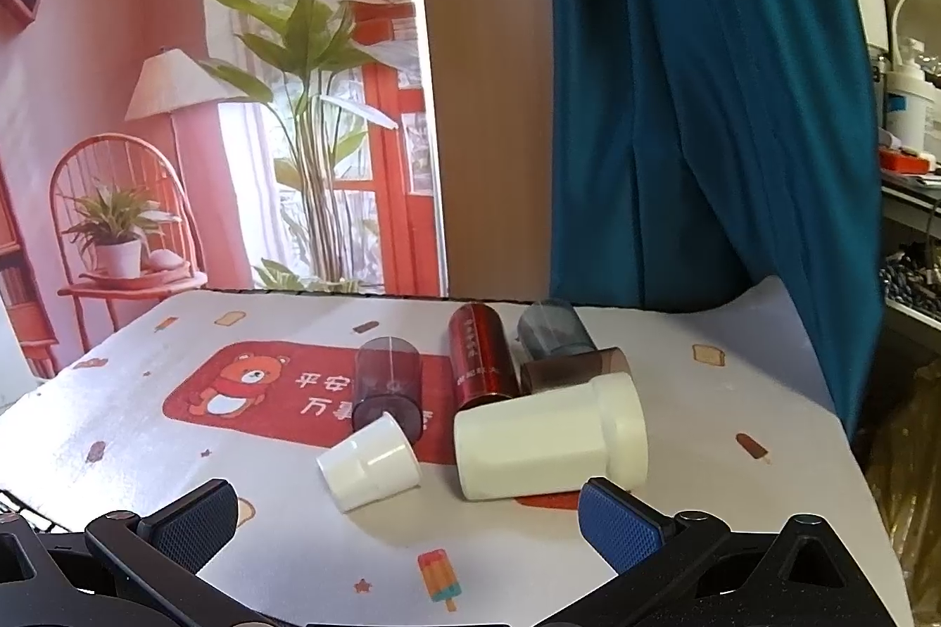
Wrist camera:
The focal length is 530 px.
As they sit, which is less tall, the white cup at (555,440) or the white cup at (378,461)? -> white cup at (378,461)
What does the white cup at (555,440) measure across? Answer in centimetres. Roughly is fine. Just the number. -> 8
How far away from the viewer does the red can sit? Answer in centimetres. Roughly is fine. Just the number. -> 47
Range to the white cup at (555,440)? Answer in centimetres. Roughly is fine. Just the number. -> 36
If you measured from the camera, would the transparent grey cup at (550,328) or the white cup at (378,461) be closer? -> white cup
